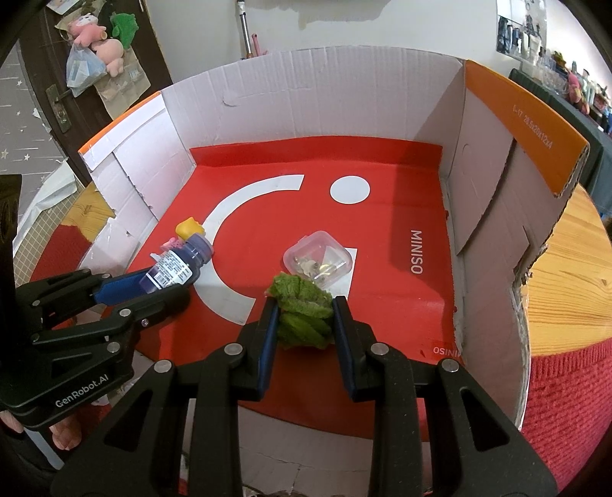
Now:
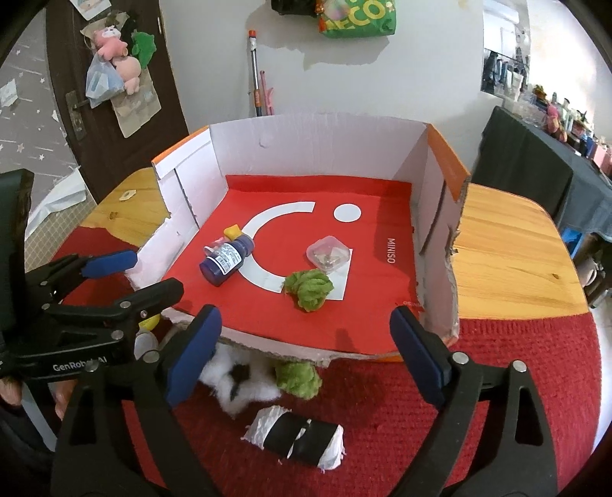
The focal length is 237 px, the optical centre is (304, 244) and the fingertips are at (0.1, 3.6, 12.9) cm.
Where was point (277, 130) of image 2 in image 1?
[243, 82]
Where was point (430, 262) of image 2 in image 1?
[476, 274]
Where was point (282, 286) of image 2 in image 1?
[247, 314]
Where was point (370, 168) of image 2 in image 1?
[380, 125]
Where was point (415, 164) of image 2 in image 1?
[447, 118]
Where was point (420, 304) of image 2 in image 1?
[458, 349]
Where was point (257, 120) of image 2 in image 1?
[217, 72]
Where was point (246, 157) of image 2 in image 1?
[210, 123]
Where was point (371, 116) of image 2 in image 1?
[375, 47]
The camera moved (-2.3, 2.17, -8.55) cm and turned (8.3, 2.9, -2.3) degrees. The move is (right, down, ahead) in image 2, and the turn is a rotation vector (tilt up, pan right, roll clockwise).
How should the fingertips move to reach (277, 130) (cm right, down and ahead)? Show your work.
In image 1: (243, 82)
Lens distortion: too large to triangulate
Estimated depth ≈ 26.7 cm
Right of the camera ≈ -3.3 cm
Down from the camera ≈ -14.0 cm
Offset = (right, down, depth) − fingertips = (-3.3, -14.0, 26.7) − (0.1, 3.6, 12.9) = (-3.4, -17.6, 13.8) cm
Would closing now pinch that exact spot? no
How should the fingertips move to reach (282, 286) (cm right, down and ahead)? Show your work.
In image 1: (247, 314)
Lens distortion: small
Corrected for the turn = (247, 314) rotated by (-8.3, -2.9, 2.3) degrees = (227, 352)
Parallax in y = 352 − 286 = 66 px
Pixels from centre = 352 − 244 = 108 px
Depth = (focal length × move down − pixels from centre × move ahead) / parallax = (237 × 2.17 − 108 × (-8.55)) / 66 = (514.29 − (-923.4)) / 66 = 1437.69 / 66 = 21.8 cm
Right of the camera = (x − centre x) × depth / focal length = (282 − 304) × 21.8 / 237 = -2.0 cm
Down from the camera = (y − centre y) × depth / focal length = (286 − 244) × 21.8 / 237 = 3.9 cm
Offset = (right, down, depth) − fingertips = (-2.0, 3.9, 21.8) − (0.1, 3.6, 12.9) = (-2.1, 0.3, 8.9) cm
Would closing now pinch that exact spot? no
